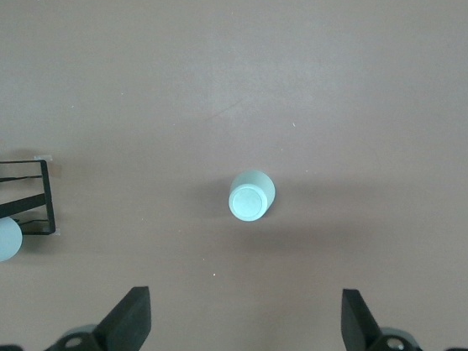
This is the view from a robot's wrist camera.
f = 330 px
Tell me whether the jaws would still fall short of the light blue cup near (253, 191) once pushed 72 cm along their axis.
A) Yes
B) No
B) No
